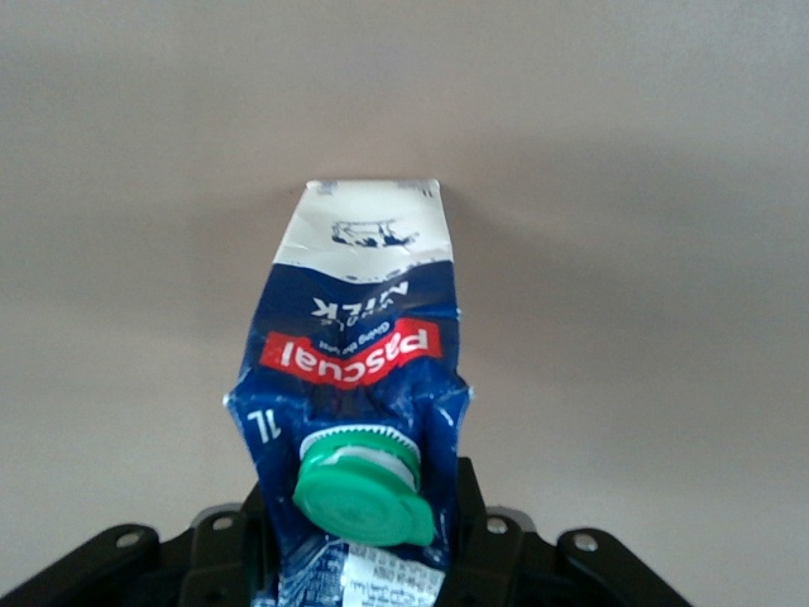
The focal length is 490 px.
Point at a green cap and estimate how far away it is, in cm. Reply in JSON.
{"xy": [358, 477], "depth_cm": 11.2}
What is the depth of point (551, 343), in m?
0.33
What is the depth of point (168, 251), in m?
0.30
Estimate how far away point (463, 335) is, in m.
0.32
